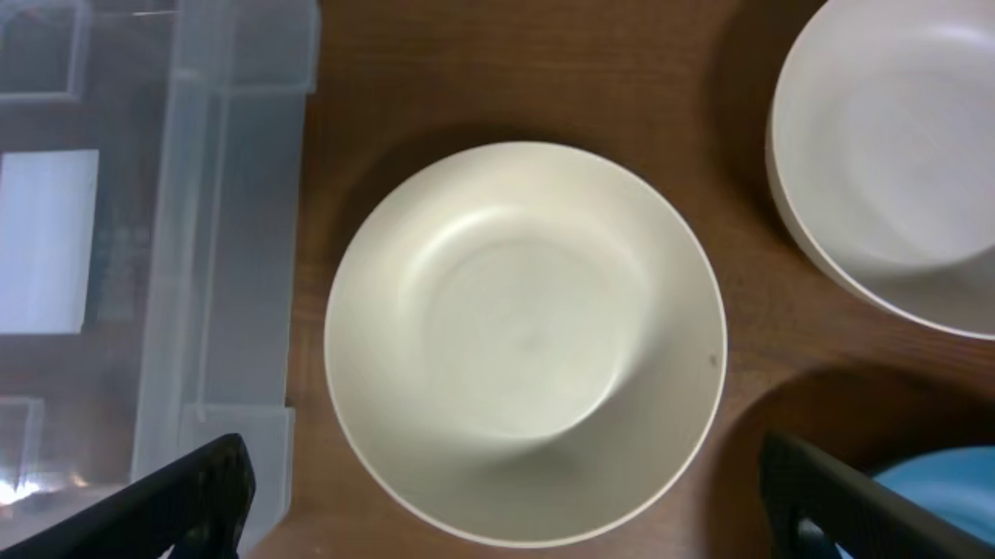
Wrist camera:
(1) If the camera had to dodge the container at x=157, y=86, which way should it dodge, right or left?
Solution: right
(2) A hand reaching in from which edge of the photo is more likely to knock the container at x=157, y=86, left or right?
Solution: left
